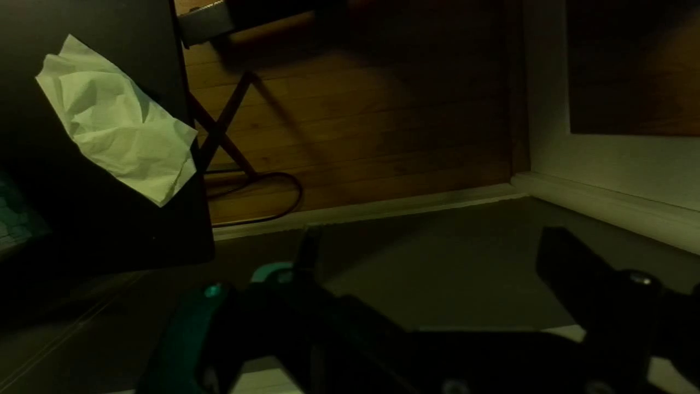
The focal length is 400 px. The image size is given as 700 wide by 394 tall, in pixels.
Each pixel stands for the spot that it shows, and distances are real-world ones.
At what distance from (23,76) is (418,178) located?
923 mm

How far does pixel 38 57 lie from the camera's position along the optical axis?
476mm

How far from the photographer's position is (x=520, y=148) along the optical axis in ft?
3.875

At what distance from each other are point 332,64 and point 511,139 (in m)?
0.562

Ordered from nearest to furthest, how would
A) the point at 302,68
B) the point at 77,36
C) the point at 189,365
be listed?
the point at 189,365 → the point at 77,36 → the point at 302,68

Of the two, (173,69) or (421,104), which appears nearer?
(173,69)

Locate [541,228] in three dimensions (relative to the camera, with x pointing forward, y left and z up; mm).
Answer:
(863, -406, -64)

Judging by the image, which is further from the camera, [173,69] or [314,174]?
[314,174]

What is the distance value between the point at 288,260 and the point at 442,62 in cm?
70.3

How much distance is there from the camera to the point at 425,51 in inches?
43.88

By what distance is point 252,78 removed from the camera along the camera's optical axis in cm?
111.5

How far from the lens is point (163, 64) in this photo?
0.484 meters

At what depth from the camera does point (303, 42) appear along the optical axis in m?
1.101

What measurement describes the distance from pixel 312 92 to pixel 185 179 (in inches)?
27.25

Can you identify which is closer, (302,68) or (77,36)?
(77,36)

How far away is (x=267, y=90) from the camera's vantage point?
1126 millimetres

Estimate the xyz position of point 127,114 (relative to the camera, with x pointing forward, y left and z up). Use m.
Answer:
(0.485, 0.272, 0.102)

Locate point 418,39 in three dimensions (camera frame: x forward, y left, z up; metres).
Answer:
(1.108, -0.181, 0.439)

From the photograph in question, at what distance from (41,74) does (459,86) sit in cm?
95.8

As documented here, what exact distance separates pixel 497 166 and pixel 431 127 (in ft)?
0.771

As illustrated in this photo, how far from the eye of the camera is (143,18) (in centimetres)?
47.4

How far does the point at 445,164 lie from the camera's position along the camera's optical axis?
46.62 inches

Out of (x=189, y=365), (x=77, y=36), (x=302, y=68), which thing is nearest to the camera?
(x=189, y=365)
